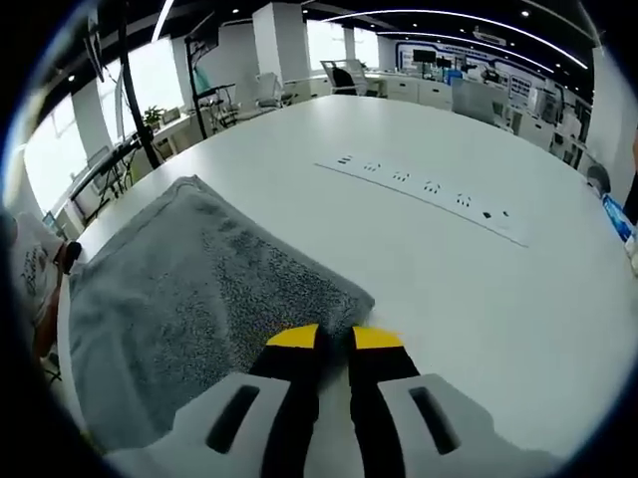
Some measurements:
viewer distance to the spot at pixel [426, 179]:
24 cm
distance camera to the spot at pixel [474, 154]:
30 cm
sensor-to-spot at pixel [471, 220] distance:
18 cm
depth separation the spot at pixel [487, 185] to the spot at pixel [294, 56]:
286 cm
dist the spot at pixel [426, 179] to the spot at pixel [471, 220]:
8 cm
